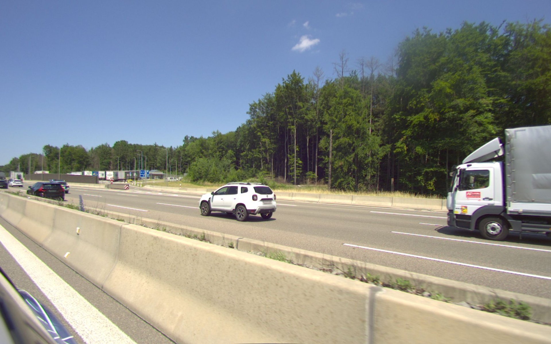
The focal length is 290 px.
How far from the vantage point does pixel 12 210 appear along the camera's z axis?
32.1 ft

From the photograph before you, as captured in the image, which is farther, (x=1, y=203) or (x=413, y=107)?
(x=413, y=107)

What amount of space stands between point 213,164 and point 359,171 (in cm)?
4139

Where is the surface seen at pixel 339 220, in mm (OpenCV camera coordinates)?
(3258, 2309, 13773)

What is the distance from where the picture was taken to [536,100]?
122 feet

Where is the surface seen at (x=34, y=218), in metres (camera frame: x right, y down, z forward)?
(-6.17, 1.19, 7.45)

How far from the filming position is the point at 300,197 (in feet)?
36.4

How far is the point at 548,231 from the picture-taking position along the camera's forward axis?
8.68m

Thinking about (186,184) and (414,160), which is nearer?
(414,160)

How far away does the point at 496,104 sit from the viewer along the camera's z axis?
43.8m

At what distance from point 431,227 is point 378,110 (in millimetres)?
54470

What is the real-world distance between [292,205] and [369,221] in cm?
480

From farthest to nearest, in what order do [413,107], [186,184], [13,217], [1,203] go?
[186,184] → [413,107] → [1,203] → [13,217]

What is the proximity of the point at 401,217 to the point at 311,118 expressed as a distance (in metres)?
56.9

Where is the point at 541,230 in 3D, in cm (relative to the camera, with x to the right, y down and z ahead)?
(805, 172, 855)

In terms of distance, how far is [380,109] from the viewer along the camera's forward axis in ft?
200

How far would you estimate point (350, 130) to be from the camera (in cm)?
5054

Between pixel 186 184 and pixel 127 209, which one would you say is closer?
pixel 127 209

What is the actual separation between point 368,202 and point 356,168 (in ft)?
74.3

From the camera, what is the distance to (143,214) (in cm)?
1429

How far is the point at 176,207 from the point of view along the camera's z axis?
62.7ft

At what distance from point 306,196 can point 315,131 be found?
220ft

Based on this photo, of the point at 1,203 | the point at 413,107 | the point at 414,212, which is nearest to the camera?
the point at 1,203
